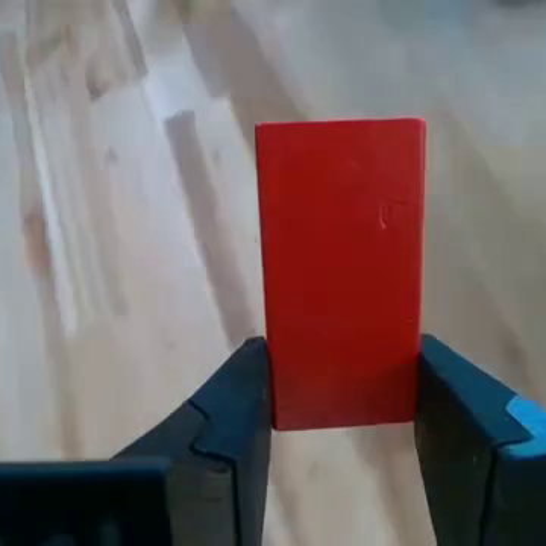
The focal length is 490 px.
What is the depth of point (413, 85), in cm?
28.5
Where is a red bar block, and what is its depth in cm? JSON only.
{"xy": [342, 167], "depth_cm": 8.6}
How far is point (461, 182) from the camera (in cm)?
26.0
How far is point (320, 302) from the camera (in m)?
0.093
